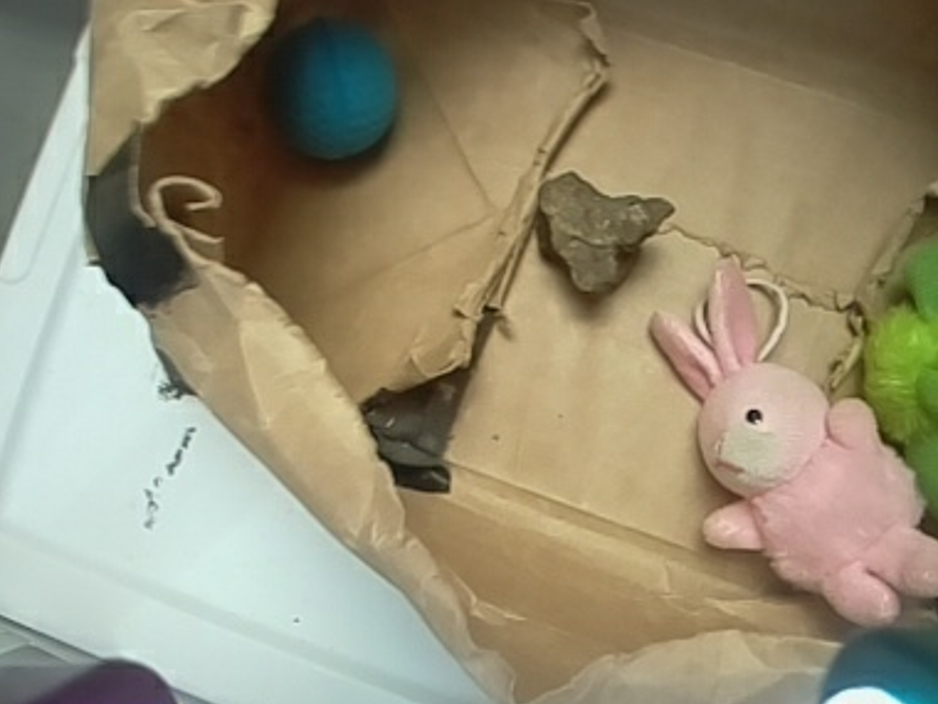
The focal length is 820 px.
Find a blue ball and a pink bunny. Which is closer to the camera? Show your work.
Blue ball: pixel (332, 72), depth: about 22.9 cm
Pink bunny: pixel (833, 505), depth: about 20.6 cm
Compare the depths: 20.6 < 22.9
Answer: pink bunny
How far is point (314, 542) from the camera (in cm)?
25.8
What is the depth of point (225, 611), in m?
0.258
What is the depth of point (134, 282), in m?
0.149
